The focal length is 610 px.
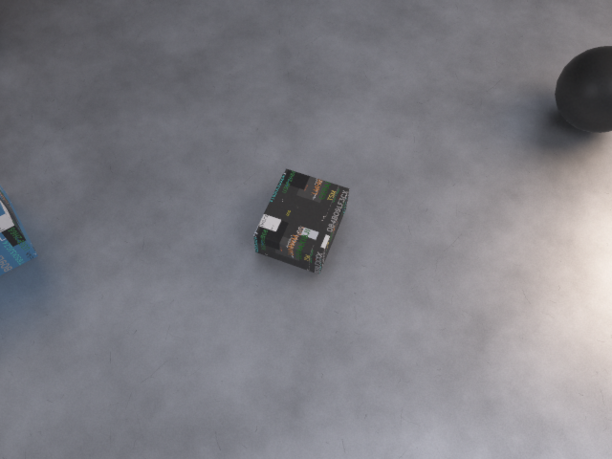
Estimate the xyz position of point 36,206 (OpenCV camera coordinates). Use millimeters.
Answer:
(-221, -19, 492)

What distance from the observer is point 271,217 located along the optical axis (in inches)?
18.02

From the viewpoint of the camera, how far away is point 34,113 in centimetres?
54.1

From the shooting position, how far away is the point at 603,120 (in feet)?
1.642

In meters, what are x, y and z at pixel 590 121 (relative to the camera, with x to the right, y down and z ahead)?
(0.229, -0.087, 0.506)

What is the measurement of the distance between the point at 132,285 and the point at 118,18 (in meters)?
0.298

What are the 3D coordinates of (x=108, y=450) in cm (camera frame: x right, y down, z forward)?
(-13.1, 14.6, 39.8)

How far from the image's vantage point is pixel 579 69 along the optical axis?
1.641ft

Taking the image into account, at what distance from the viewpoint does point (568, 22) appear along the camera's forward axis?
0.611 metres

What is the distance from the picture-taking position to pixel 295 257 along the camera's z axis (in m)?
0.458

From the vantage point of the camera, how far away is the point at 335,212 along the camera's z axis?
461 mm

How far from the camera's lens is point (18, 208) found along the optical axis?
49.0cm

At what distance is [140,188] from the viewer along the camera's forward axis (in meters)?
0.503
